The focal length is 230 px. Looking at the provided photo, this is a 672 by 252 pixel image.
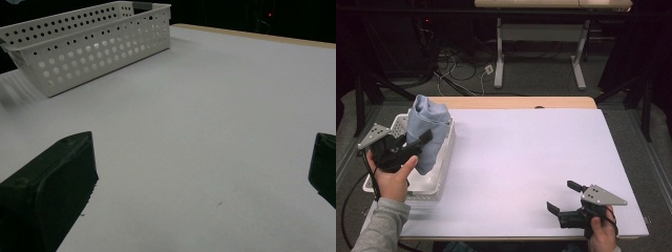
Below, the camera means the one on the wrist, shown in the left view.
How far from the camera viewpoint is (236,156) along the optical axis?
22.3cm

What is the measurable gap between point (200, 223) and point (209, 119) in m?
0.137

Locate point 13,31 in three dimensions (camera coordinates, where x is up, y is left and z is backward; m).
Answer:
(0.193, 0.314, -0.479)

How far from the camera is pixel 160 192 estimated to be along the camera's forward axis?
7.97 inches

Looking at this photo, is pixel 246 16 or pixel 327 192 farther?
pixel 246 16

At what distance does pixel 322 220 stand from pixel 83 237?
0.180 m

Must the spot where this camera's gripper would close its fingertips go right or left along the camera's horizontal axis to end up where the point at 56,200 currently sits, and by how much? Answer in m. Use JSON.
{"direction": "left", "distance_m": 0.046}

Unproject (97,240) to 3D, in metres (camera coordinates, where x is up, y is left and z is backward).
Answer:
(-0.087, 0.053, -0.175)

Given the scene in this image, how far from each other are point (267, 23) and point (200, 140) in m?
1.788

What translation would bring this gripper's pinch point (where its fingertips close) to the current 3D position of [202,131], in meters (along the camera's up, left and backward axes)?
(0.000, -0.024, -0.149)

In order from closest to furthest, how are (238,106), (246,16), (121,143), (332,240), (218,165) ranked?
(332,240) < (218,165) < (121,143) < (238,106) < (246,16)

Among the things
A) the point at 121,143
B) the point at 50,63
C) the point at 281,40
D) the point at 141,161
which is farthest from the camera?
the point at 281,40

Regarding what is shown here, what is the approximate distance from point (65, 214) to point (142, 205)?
13.3 cm

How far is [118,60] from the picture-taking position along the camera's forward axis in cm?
43.4

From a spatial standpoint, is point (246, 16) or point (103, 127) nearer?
point (103, 127)

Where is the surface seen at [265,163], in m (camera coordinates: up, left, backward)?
(-0.035, -0.092, -0.210)

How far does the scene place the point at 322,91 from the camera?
0.290 metres

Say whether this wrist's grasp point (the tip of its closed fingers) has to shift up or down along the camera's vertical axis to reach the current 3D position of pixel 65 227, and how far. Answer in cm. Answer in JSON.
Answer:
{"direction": "down", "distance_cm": 2.3}

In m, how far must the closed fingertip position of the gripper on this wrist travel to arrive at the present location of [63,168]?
0.064

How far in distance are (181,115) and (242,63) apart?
0.180m

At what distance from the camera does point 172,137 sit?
0.261 m

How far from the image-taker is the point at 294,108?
10.64 inches

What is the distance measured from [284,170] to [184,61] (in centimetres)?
29.9

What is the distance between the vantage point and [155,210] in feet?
0.618

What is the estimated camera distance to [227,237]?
161 millimetres

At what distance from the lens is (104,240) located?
0.174 m

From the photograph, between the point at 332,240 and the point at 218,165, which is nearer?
the point at 332,240
